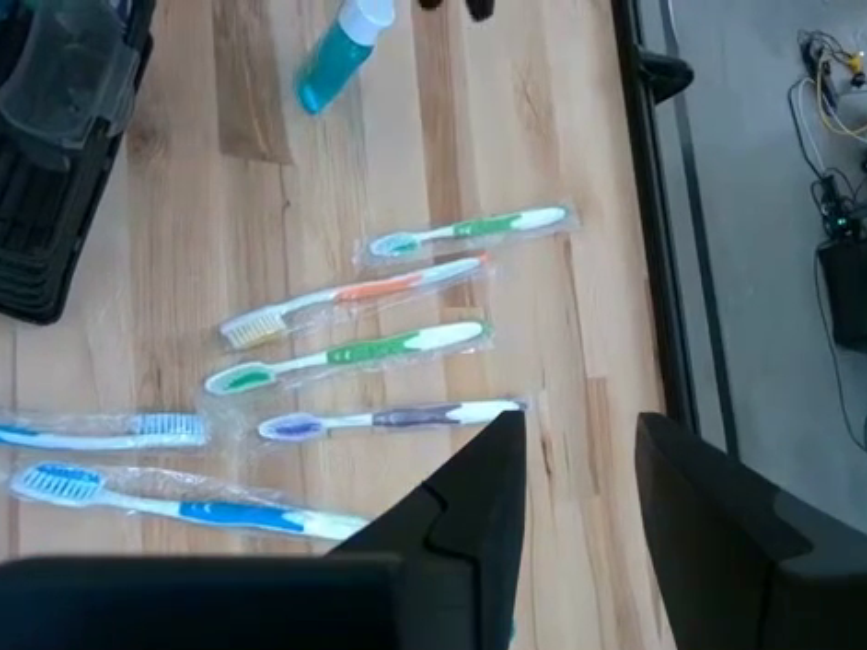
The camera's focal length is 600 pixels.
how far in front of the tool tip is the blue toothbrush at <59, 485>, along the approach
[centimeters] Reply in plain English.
Looks like 11.8 centimetres.
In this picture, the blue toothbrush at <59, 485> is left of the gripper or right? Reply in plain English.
From what I can see, left.
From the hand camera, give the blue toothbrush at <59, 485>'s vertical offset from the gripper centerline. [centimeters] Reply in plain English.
The blue toothbrush at <59, 485> is 9.4 centimetres down.
